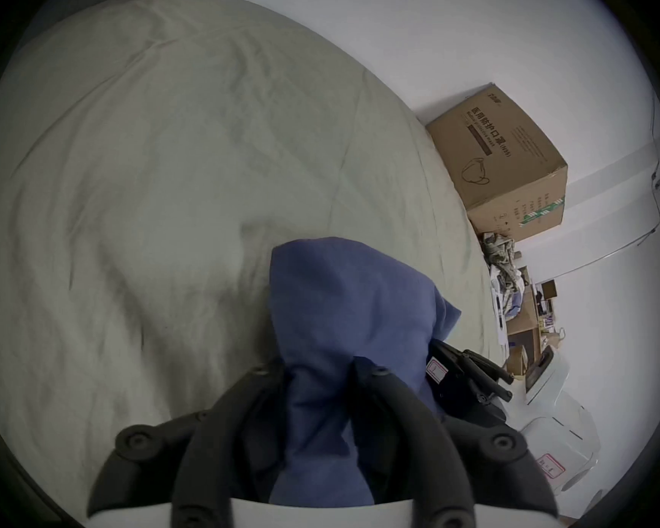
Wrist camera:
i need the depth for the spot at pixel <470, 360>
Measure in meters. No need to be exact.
About 0.15 meters
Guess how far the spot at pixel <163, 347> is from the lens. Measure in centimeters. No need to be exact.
About 8 centimeters
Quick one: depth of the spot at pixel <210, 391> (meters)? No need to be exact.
About 0.08 meters
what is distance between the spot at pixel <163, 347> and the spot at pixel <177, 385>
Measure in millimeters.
About 20 millimeters
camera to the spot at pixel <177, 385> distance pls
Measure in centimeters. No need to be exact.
About 7 centimeters
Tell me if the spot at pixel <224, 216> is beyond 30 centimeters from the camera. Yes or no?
No
